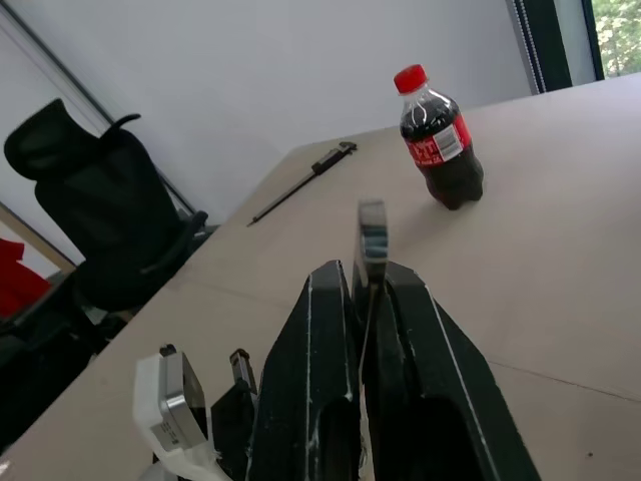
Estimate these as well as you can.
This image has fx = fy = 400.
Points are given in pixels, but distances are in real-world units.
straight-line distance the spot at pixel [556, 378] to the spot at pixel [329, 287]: 9.6 inches
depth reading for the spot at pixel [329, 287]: 3.0 inches
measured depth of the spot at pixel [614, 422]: 8.6 inches
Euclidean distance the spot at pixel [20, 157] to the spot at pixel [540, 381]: 46.3 inches
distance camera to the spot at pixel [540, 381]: 10.0 inches
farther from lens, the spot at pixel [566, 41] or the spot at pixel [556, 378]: The spot at pixel [566, 41]
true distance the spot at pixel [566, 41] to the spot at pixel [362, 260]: 29.2 inches
